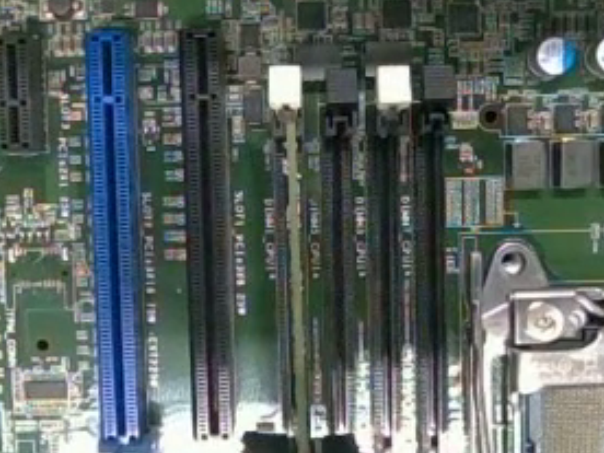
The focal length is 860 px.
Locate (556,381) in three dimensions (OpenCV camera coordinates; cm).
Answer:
(5.6, 3.4, 19.3)

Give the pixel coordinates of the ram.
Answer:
(300, 292)

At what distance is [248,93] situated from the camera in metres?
0.192

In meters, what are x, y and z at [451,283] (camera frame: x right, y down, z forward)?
(0.033, 0.013, 0.196)

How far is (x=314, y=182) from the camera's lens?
19.2cm

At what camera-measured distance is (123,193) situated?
7.42 inches

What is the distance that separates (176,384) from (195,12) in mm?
84

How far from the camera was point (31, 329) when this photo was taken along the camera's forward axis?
0.646 ft

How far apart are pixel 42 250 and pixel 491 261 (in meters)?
0.101

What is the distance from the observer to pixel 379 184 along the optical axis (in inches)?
7.58

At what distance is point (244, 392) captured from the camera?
198 millimetres

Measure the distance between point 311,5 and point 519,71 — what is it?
4.8cm

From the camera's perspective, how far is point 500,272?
195 mm

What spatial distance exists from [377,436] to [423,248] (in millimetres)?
44

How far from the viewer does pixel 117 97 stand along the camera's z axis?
18.6 centimetres
